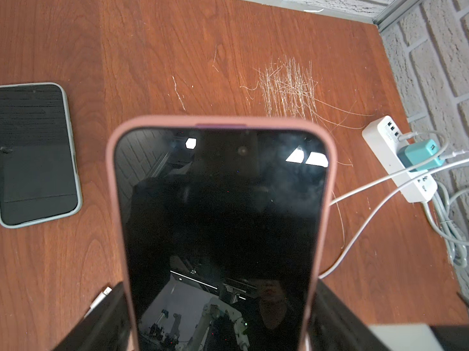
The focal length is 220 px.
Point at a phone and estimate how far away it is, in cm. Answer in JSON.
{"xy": [30, 132], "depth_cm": 24.2}
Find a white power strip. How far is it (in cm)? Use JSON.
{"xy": [382, 132], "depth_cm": 38.8}
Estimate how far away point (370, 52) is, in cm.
47.7
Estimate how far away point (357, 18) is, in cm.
51.0
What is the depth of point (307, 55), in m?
0.415
